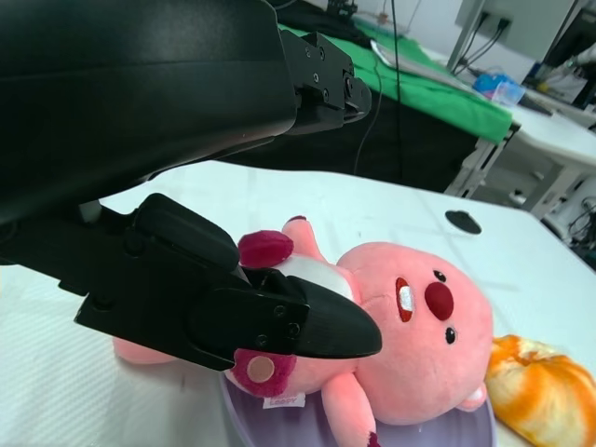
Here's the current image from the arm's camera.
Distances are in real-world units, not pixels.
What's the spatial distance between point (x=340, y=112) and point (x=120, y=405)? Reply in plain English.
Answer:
Estimated: 0.212 m.
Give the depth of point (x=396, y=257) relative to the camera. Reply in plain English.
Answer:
Around 0.236 m.
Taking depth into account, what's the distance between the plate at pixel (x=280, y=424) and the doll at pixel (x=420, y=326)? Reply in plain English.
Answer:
They're about 0.108 m apart.
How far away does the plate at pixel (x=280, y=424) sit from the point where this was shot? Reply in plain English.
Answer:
The camera is 0.232 m from the plate at pixel (x=280, y=424).
